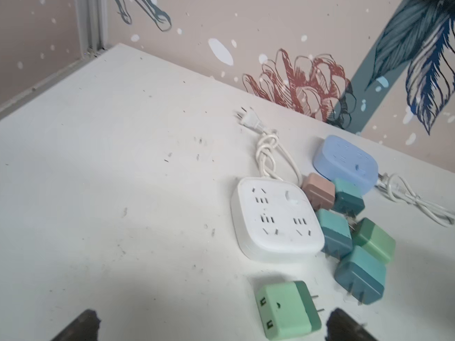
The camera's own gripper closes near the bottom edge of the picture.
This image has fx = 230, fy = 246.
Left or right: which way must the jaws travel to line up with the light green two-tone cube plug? right
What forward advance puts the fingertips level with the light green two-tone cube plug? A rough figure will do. ~8 centimeters
